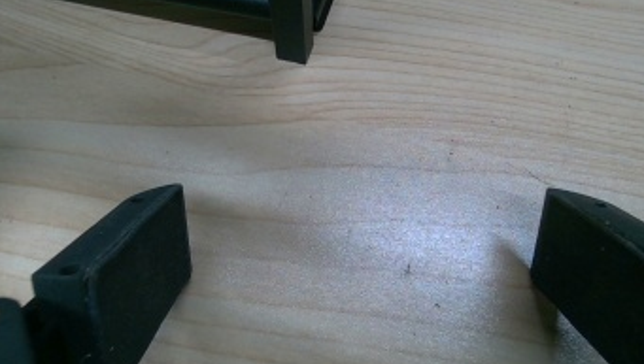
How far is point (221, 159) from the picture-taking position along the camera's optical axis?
14.2cm

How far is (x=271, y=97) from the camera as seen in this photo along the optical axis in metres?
0.15

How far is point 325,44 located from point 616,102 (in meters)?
0.11

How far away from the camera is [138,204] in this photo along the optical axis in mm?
84

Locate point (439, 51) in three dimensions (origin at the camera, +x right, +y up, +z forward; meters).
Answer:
(0.044, 0.049, 0.154)

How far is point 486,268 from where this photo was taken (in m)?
0.12

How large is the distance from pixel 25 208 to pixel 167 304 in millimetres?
83

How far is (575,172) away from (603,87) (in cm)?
3.7

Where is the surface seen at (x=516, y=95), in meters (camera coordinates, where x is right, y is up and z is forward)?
(0.070, 0.031, 0.146)

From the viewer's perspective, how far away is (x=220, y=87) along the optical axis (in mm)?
151

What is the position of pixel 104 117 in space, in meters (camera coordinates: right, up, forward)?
(-0.080, 0.024, 0.150)

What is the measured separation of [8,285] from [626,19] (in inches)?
9.36

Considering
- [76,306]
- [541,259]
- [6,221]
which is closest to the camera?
[76,306]

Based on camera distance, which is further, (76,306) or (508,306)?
(508,306)

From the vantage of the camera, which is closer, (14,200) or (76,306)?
(76,306)

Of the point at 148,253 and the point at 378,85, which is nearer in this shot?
the point at 148,253

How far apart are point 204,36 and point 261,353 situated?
0.388 ft

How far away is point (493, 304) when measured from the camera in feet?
0.40

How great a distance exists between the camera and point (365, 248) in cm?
12.9

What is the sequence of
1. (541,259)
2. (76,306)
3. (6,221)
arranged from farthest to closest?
(6,221) > (541,259) > (76,306)

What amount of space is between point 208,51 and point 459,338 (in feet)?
0.43

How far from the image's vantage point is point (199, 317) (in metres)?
0.12

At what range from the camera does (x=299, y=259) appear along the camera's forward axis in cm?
12.8
